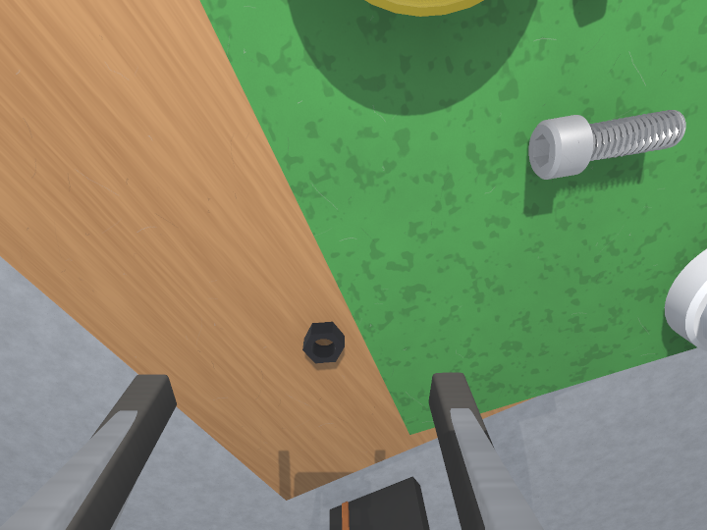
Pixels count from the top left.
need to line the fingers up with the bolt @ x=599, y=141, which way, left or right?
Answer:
Right
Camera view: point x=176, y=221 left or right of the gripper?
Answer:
Left
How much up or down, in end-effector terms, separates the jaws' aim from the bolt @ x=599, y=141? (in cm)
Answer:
3.7 cm up
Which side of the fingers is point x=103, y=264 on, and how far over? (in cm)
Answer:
14.6 cm left
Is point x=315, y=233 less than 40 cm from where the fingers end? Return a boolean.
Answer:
True
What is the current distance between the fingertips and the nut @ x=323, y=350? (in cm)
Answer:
17.7 cm
